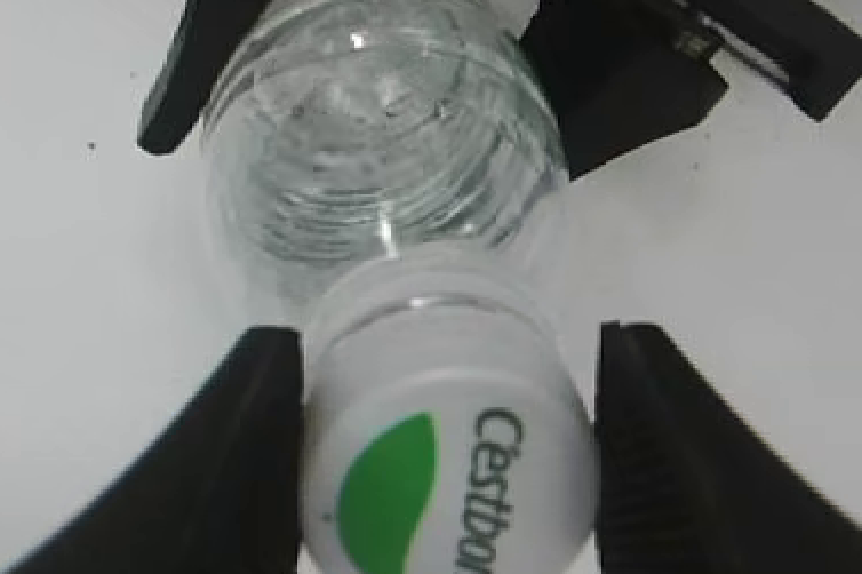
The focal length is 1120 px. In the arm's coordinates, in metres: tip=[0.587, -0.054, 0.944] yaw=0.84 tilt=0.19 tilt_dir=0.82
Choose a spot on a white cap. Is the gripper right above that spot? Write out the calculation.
White cap: at (444, 492)
Where the gripper would land: (454, 417)
Offset right in the picture ~ -0.003 m
Offset up in the picture ~ -0.004 m
Picture right, in the arm's axes = (cos(yaw), sin(yaw)) = (cos(0.84), sin(0.84)) = (0.667, 0.745)
Picture up, in the arm's axes = (-sin(yaw), cos(yaw)) = (-0.745, 0.667)
Move = offset right * picture right + offset up * picture up = -0.003 * (0.667, 0.745) + (-0.004) * (-0.745, 0.667) = (0.001, -0.005) m
Goal = tip + move = (0.587, -0.054) + (0.001, -0.005) = (0.588, -0.059) m
Length of the move = sqrt(0.001**2 + (-0.005)**2) = 0.005 m
Lined up (within 0.02 m)? 0.005 < 0.02, so yes
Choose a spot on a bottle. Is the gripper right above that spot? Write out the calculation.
Bottle: at (380, 133)
Where the gripper would land: (454, 417)
Offset right in the picture ~ 0.002 m
Offset up in the picture ~ 0.007 m
Picture right, in the arm's axes = (cos(yaw), sin(yaw)) = (cos(0.84), sin(0.84)) = (0.667, 0.745)
Picture up, in the arm's axes = (-sin(yaw), cos(yaw)) = (-0.745, 0.667)
Move = offset right * picture right + offset up * picture up = 0.002 * (0.667, 0.745) + 0.007 * (-0.745, 0.667) = (-0.004, 0.006) m
Goal = tip + move = (0.587, -0.054) + (-0.004, 0.006) = (0.583, -0.048) m
Length of the move = sqrt((-0.004)**2 + 0.006**2) = 0.007 m
Lined up (within 0.02 m)? 0.007 < 0.02, so yes
